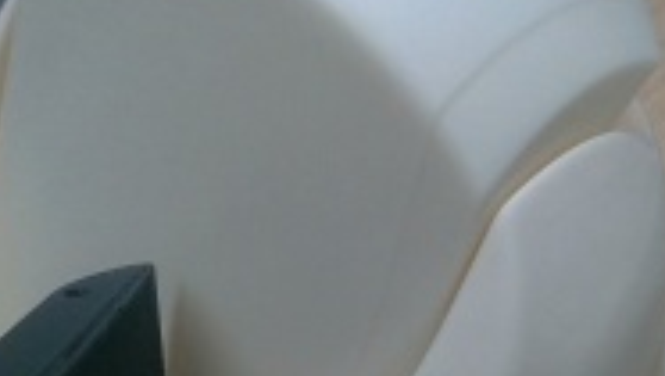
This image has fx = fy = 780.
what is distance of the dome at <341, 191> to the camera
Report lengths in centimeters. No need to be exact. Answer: ~9 cm
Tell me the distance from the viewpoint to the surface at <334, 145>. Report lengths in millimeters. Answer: ~89 mm
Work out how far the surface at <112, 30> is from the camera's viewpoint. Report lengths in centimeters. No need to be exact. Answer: ~11 cm
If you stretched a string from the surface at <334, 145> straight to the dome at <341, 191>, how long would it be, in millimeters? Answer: ~5 mm
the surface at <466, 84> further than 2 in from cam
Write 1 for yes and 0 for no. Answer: 1
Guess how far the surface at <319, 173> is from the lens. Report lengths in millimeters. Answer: ~91 mm
